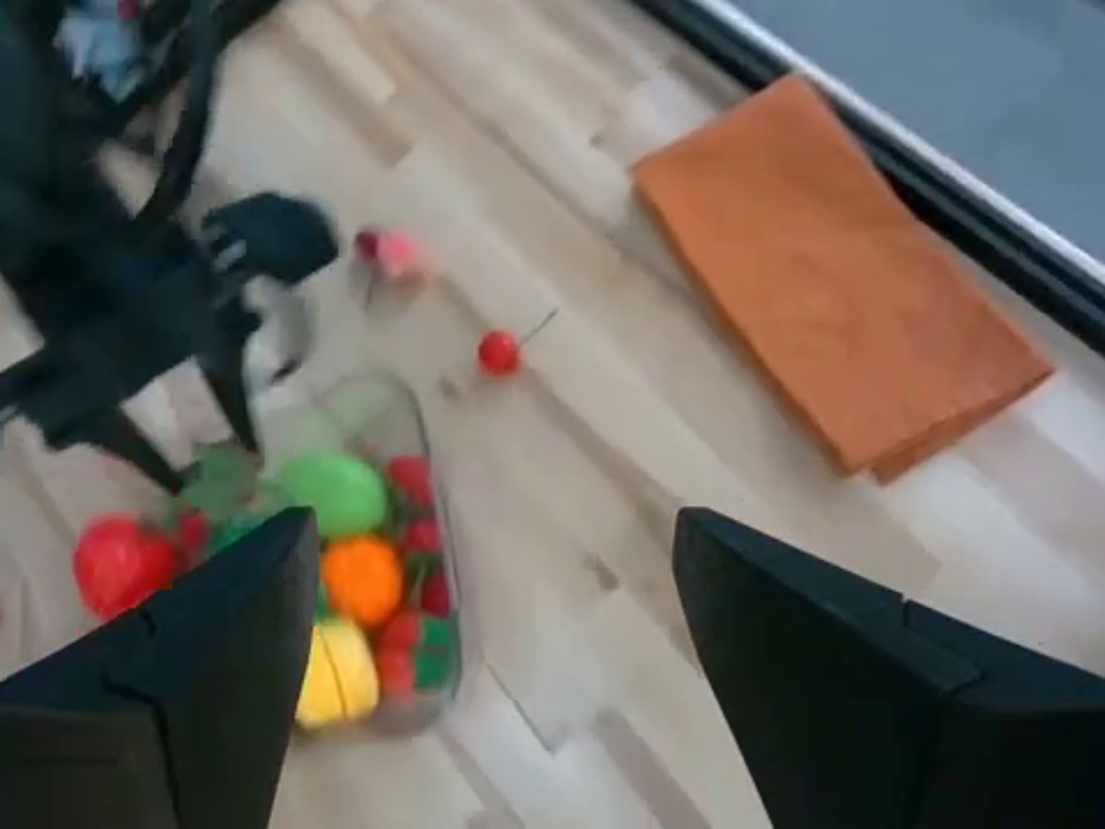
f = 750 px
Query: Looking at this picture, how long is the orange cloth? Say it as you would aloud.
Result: twenty-three centimetres
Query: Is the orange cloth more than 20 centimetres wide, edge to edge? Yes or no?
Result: no
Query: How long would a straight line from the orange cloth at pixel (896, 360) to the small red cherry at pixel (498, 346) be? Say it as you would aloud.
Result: twenty-two centimetres
